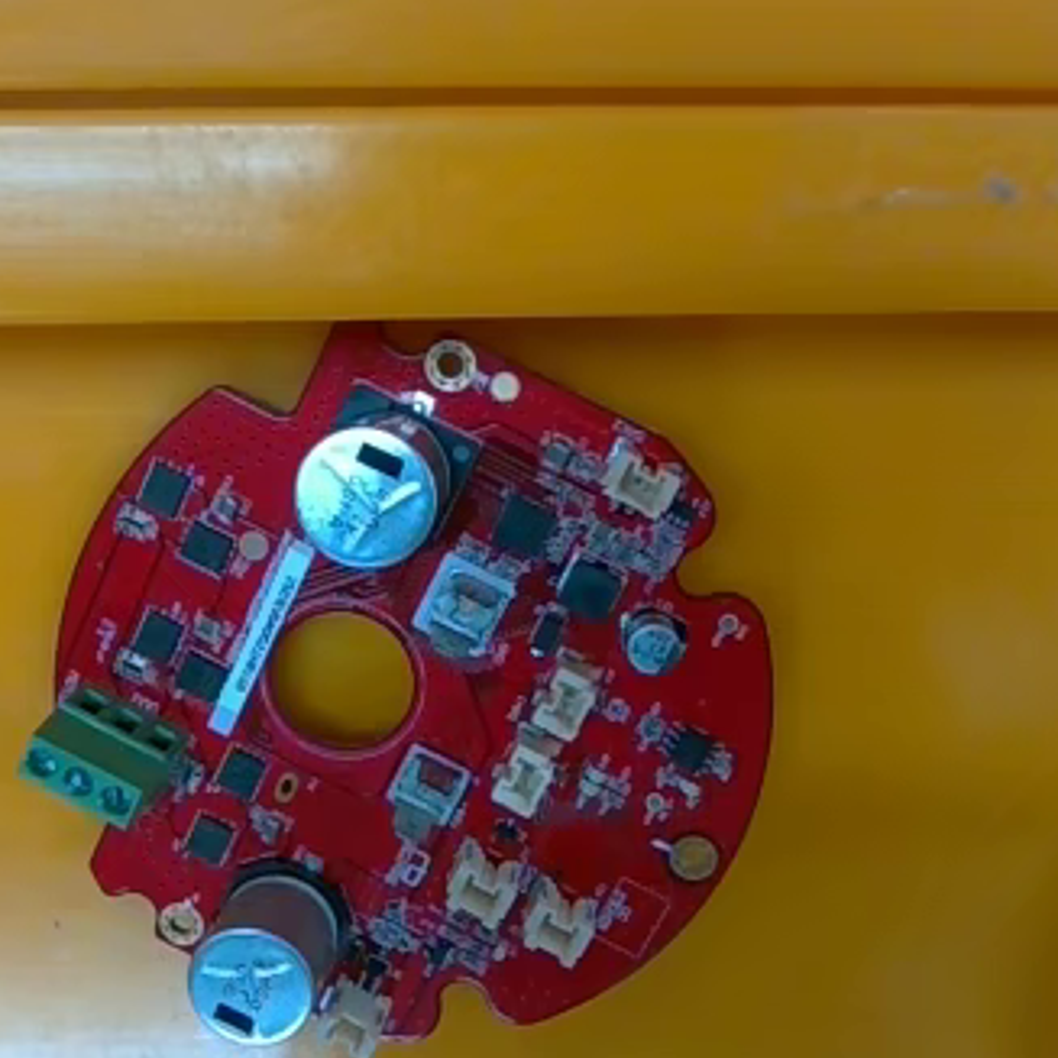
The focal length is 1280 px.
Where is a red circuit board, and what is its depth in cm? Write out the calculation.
Position in the image: (616, 810)
Edge pixels: (98, 518), (735, 844)
Apparent size = √((735 − 98)² + (844 − 518)²) = 716 px
True size ≈ 9.1 cm
Distance = focal length × true size ÷ apparent size = 1280 × 9.1 ÷ 716 = 16.3 cm
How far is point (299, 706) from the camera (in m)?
0.166
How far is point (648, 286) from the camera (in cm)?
9.4
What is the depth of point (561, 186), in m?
0.092
